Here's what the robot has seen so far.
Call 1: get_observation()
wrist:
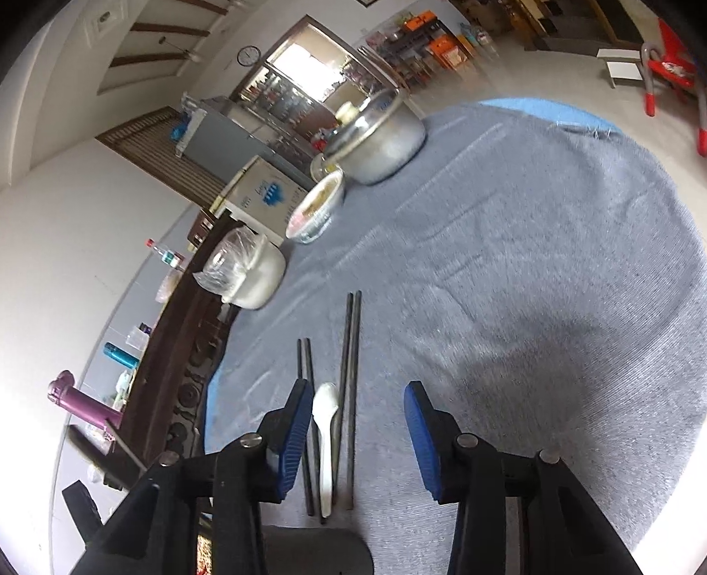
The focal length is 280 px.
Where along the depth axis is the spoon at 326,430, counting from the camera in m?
around 0.258m
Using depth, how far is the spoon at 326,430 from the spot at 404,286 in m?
around 0.170m
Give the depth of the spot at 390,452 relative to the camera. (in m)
around 0.194m
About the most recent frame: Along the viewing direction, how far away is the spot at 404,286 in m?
around 0.293m
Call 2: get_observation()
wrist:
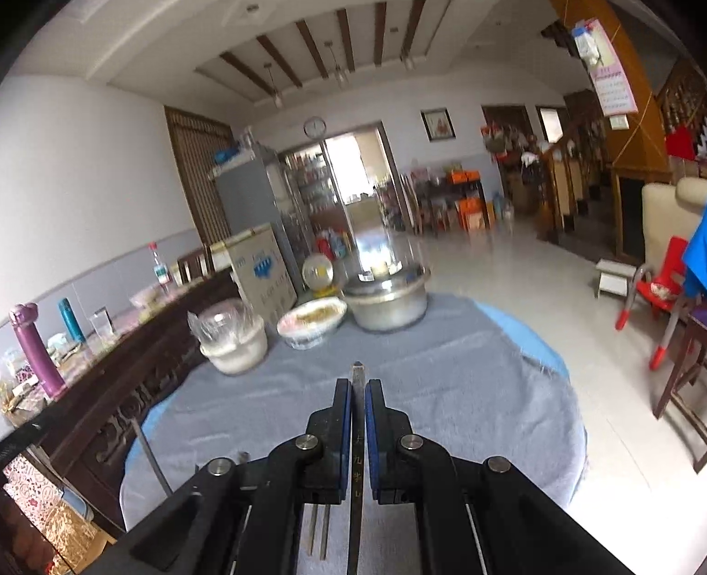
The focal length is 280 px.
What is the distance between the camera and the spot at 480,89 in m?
around 3.705m
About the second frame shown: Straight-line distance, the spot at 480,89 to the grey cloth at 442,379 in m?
around 5.370m
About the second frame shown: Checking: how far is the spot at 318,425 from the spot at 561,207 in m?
around 3.355m
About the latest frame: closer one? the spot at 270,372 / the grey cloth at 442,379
the grey cloth at 442,379
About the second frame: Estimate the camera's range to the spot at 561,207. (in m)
around 2.365m
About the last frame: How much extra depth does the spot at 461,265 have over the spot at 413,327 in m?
around 2.010m
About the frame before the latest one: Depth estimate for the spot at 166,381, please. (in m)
around 0.529m
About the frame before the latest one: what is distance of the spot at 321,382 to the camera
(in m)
around 0.308m
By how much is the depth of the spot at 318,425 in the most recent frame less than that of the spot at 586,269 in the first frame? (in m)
0.066m
